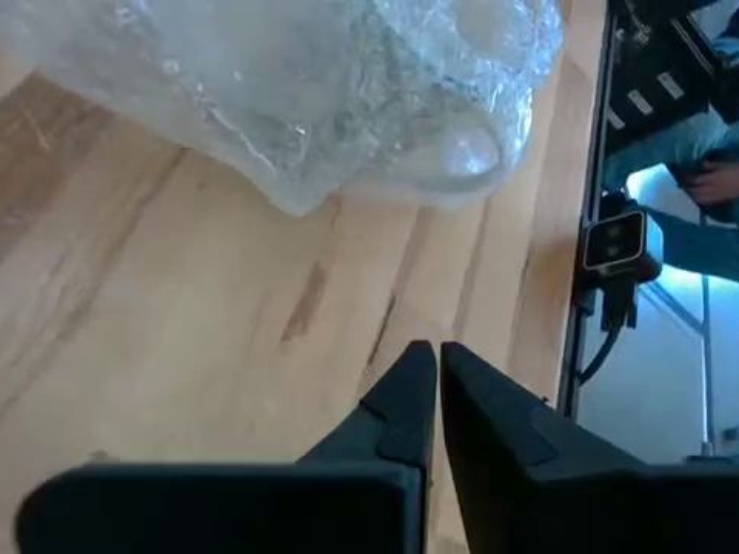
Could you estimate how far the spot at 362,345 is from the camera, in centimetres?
The spot at 362,345 sits about 24.6 centimetres away.
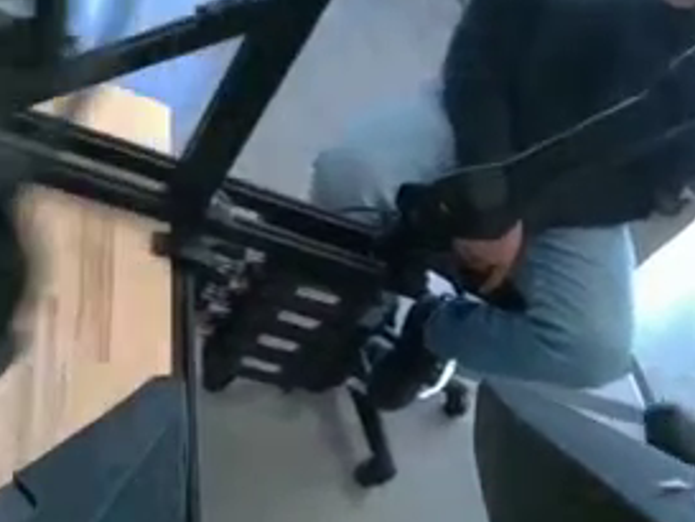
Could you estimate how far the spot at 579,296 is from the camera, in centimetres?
The spot at 579,296 sits about 134.6 centimetres away.
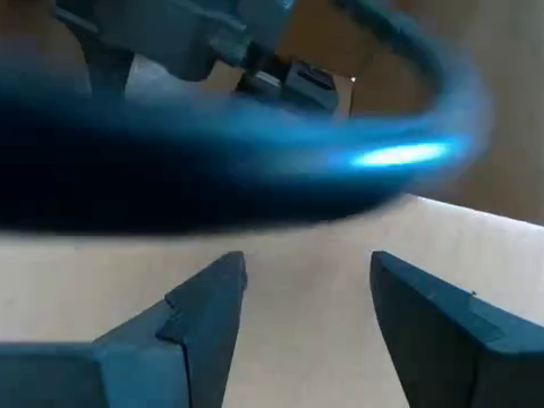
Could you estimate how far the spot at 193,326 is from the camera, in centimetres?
The spot at 193,326 sits about 6.3 centimetres away.
